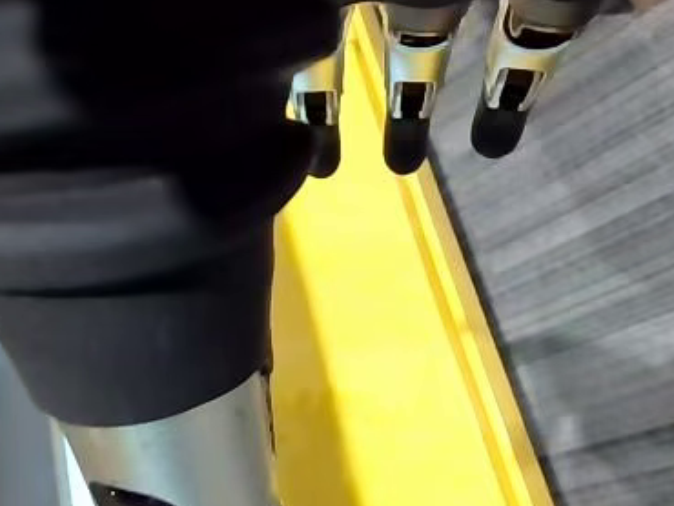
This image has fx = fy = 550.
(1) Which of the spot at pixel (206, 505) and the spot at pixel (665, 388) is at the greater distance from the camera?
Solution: the spot at pixel (665, 388)
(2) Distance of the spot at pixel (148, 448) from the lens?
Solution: 61 millimeters
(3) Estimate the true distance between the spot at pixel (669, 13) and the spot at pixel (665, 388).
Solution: 404 millimeters
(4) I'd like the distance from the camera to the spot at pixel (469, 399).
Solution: 460 millimeters
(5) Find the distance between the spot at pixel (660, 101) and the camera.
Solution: 613 millimeters
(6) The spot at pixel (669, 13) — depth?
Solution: 625 millimeters
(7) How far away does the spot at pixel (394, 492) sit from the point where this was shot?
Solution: 475 millimeters
